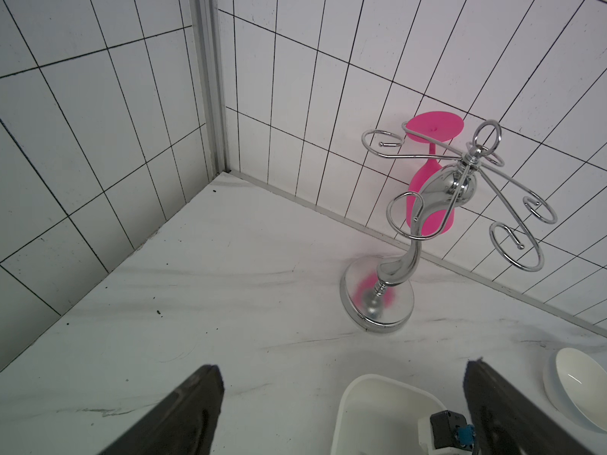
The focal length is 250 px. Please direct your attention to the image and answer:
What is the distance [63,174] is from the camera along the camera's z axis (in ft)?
1.21

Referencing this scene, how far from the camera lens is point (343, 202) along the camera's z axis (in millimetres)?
599

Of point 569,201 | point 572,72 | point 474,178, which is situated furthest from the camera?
point 569,201

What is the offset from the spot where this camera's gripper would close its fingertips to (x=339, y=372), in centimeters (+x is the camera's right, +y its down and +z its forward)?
(4.7, 16.2, 30.2)

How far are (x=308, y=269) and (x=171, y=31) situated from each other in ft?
1.42

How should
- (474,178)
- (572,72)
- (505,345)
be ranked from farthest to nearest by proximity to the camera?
(505,345)
(572,72)
(474,178)

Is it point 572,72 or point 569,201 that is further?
point 569,201

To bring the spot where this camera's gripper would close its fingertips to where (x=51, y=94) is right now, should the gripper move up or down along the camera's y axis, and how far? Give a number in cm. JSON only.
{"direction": "up", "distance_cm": 19.0}

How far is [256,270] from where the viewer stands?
488 mm

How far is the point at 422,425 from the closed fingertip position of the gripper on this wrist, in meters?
0.30

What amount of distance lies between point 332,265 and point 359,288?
0.07 meters

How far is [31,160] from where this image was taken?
334mm

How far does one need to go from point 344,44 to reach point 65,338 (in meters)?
0.57

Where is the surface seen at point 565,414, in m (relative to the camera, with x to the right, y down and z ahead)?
(0.427, 0.288, 0.365)

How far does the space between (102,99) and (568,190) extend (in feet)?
2.41

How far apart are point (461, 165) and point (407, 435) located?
1.179ft

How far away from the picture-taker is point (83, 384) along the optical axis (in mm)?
355

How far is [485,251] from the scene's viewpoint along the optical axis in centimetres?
52.9

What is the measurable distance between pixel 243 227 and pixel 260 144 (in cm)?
18.5

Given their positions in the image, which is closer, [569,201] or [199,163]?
[569,201]

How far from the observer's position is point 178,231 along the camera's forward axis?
0.52m

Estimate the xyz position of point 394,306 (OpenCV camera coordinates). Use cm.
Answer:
(17.2, 13.7, 45.7)

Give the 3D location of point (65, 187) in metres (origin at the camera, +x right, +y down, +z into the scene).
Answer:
(-0.310, -0.049, 0.379)

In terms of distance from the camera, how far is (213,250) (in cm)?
50.1

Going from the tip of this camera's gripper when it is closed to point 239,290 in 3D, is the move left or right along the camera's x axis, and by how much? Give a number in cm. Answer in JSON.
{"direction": "left", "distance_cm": 11.9}

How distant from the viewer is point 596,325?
0.53m

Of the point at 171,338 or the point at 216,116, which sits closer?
the point at 171,338
